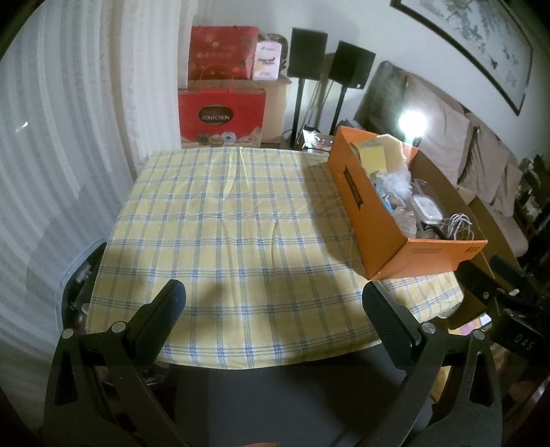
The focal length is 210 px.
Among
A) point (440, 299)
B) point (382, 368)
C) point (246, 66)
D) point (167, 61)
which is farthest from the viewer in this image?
point (246, 66)

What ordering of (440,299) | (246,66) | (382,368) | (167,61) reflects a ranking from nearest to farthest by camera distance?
(382,368) → (440,299) → (167,61) → (246,66)

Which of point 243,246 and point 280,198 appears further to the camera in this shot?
point 280,198

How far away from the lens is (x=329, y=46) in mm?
791

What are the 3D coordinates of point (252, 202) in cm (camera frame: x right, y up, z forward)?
(-3.3, 3.0, 33.5)

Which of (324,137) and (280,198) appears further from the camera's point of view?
(324,137)

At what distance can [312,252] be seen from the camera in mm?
286

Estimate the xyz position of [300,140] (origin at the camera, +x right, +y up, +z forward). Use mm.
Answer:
(109, 328, 805)

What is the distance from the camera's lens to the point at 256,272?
253 mm

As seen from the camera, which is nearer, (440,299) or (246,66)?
(440,299)

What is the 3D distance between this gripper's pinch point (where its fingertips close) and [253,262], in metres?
0.135

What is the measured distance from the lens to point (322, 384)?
18.1cm

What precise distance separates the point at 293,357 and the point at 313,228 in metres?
0.186

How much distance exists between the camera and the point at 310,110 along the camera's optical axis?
3.556 feet

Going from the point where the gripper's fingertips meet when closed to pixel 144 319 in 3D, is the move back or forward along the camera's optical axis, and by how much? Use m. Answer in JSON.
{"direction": "back", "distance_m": 0.065}

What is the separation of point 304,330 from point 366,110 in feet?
3.992

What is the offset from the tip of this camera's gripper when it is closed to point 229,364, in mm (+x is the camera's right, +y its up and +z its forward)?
(-45, -112, 49)

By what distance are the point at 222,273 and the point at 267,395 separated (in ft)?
0.503

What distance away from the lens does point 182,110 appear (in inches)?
22.87

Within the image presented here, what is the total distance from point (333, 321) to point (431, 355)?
0.189m

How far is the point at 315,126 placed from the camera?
1.156m

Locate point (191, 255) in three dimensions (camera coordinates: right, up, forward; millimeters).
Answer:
(-105, -44, 256)

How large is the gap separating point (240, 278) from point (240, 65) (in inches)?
26.65

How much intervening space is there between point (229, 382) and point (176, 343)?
0.070 meters

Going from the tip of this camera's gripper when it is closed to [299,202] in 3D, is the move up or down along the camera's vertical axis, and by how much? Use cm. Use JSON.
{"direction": "up", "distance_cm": 6.6}

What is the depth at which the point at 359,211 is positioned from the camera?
0.977 ft

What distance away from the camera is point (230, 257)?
0.863 feet
